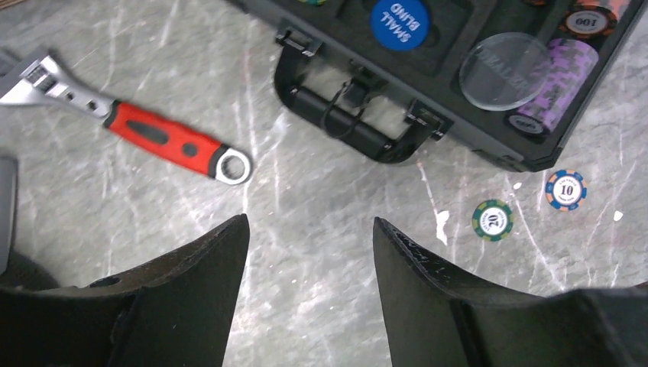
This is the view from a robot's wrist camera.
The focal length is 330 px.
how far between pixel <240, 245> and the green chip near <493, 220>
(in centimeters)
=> Straight line: 26.6 cm.
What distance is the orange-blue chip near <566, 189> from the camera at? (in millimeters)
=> Maybe 316 mm.
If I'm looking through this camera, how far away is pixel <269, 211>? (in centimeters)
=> It's about 31.0 cm away.
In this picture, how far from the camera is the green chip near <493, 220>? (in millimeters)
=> 315 mm or so.
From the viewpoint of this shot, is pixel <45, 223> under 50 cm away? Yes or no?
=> Yes.
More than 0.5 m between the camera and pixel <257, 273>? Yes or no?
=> No.
